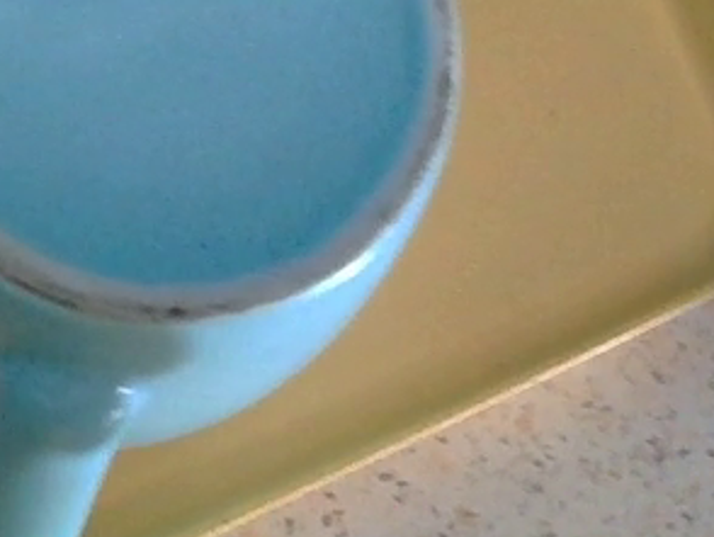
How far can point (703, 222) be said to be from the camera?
0.758ft

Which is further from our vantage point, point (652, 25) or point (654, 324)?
point (652, 25)

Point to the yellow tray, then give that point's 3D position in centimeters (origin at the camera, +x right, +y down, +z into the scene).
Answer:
[627, 185], at (6.1, -1.9, 22.5)

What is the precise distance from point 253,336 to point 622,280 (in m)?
0.154

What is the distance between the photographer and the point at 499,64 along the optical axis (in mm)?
217

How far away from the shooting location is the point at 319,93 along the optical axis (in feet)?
0.281

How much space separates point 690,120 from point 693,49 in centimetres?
1.8

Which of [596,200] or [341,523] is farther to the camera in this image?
[596,200]

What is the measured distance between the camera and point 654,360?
8.87 inches

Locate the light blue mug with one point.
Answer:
(142, 86)

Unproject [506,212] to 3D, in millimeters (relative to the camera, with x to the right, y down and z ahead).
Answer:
(32, -12, 213)

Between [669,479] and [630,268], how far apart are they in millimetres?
48

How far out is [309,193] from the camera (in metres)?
0.084

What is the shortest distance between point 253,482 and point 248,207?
0.112 metres

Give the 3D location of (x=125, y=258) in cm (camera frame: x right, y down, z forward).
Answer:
(-1.9, -0.1, 7.8)

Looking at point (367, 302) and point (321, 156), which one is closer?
point (321, 156)

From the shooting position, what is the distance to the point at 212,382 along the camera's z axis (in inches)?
3.41

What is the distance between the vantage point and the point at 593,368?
0.720 feet

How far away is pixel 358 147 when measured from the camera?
0.282 ft
